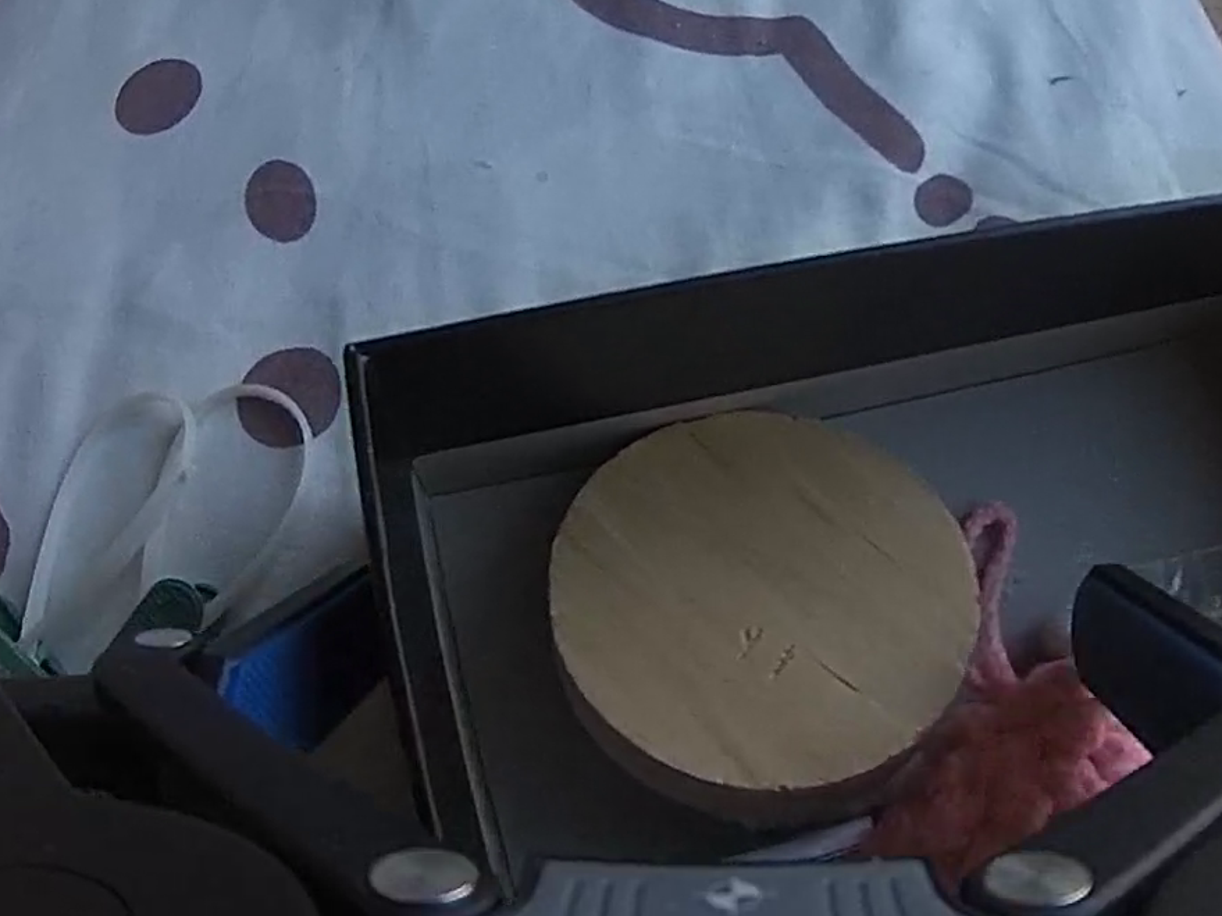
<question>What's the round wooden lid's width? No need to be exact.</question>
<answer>I'd say 6 cm.</answer>
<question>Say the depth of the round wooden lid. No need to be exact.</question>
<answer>About 15 cm from the camera.</answer>
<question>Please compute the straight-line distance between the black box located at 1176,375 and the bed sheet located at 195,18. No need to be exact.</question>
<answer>Straight line: 23 cm.</answer>
